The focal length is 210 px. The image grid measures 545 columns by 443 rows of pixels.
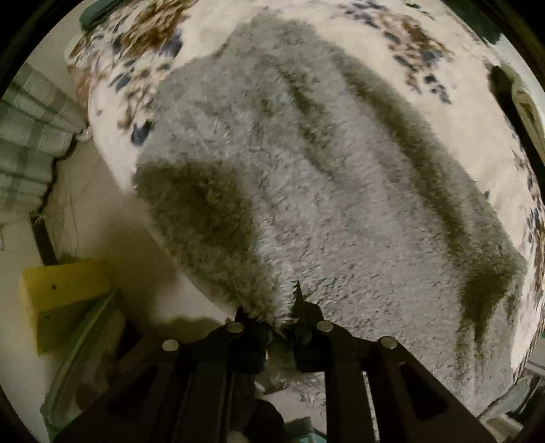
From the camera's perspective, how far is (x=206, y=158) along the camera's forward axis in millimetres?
136

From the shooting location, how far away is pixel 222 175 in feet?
0.440

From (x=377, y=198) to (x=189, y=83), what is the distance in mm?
186

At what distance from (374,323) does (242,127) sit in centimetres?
18.1

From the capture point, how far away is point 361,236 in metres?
0.143

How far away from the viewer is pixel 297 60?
0.149 meters

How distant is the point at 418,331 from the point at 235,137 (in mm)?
226

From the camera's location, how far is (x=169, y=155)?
135mm

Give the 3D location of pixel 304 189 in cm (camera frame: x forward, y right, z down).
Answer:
(14.3, 2.1, -2.9)

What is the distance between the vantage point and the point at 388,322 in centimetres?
14.1

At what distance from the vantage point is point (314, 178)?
0.144m

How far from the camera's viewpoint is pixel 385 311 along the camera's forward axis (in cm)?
14.1

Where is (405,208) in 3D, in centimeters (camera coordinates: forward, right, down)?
(15.2, 11.1, -1.9)

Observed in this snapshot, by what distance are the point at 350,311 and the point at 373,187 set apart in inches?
3.79
